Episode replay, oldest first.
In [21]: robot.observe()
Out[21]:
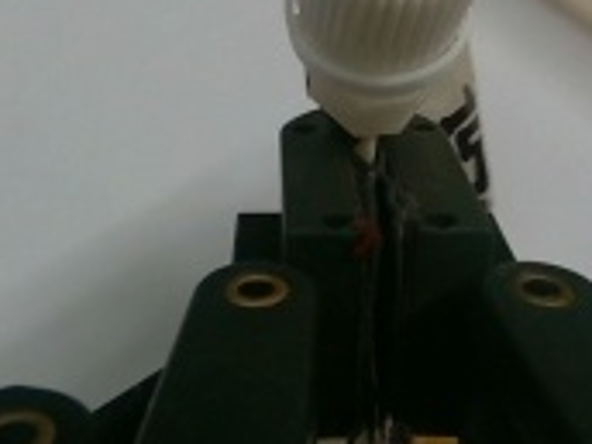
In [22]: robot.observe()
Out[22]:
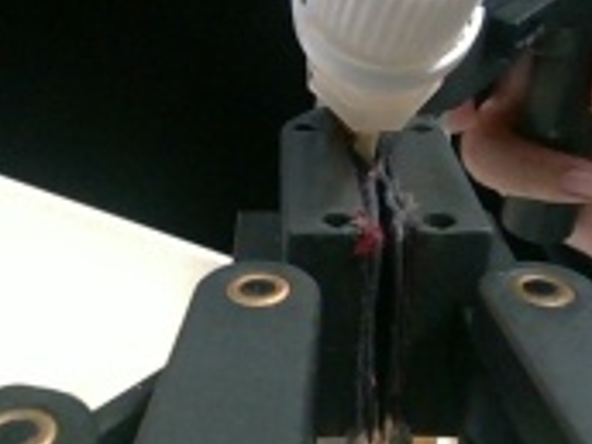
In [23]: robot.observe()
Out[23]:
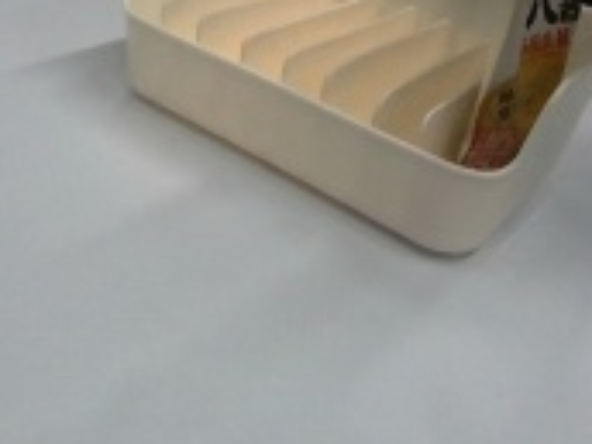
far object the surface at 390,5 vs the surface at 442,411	The surface at 390,5.
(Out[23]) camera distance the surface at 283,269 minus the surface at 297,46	-5.2 centimeters.
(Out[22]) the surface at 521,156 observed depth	21.5 centimeters.
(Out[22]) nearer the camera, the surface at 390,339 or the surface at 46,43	The surface at 390,339.
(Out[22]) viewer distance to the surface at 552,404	5.7 centimeters.
